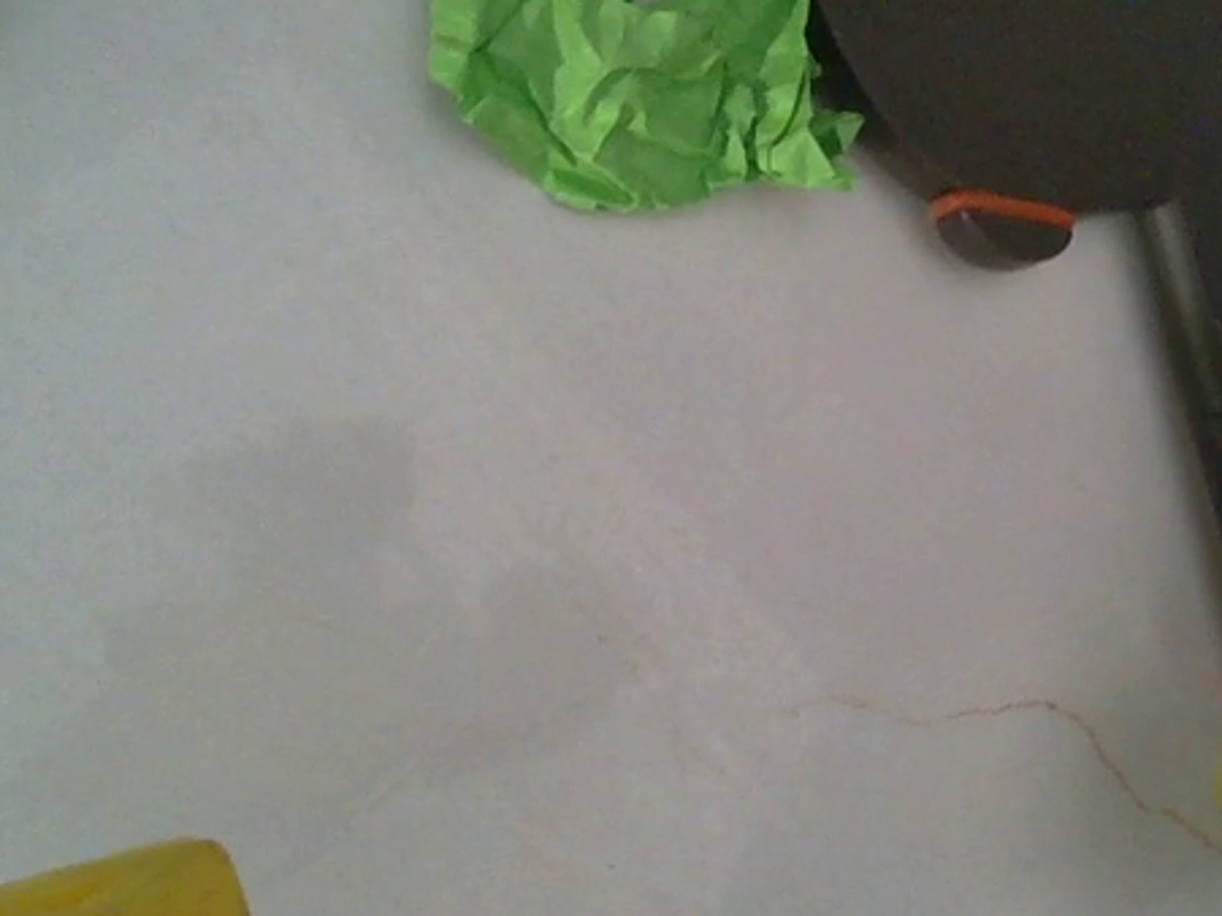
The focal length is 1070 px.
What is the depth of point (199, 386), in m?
0.17
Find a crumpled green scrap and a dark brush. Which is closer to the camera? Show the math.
Crumpled green scrap: at (624, 50), depth: about 18.0 cm
Dark brush: at (1096, 36), depth: about 22.0 cm
Compare the depths: 18.0 < 22.0
Closer: crumpled green scrap
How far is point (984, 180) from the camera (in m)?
0.21
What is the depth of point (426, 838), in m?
0.19
